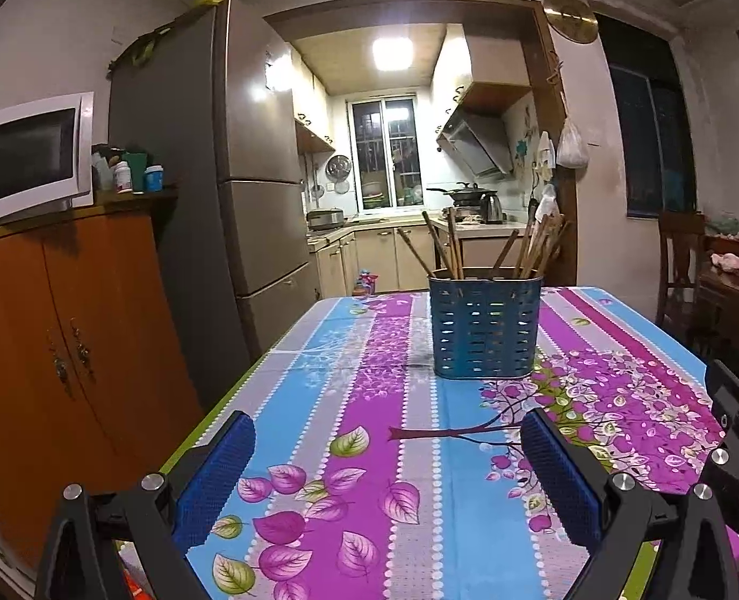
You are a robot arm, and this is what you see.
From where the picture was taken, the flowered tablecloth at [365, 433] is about 35.7cm away.
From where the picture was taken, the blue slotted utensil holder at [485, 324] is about 40.8cm away.
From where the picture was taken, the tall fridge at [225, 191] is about 86.8cm away.
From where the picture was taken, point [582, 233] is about 140.2cm away.
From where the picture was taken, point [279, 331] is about 111.9cm away.
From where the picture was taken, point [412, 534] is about 21.8cm away.
